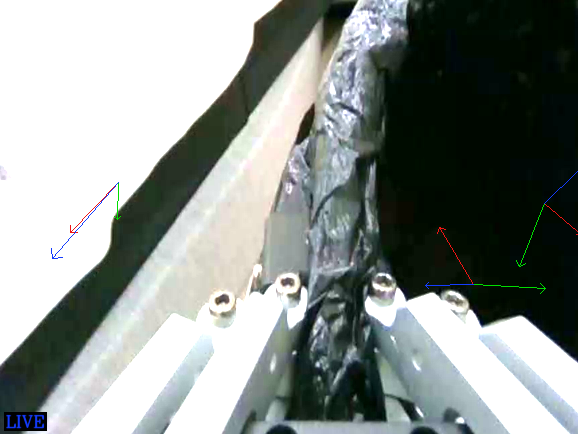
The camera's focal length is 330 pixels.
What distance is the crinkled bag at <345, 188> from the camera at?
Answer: 0.109 metres.
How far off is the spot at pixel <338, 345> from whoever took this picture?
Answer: 0.095 metres.
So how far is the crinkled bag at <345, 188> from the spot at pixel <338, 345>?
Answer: 0.038 metres.
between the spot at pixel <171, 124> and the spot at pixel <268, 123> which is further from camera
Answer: The spot at pixel <268, 123>.
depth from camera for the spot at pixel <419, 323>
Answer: 0.079 metres.
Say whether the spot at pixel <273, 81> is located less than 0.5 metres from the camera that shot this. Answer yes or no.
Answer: No.
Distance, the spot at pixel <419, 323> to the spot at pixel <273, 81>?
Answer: 0.650 metres.
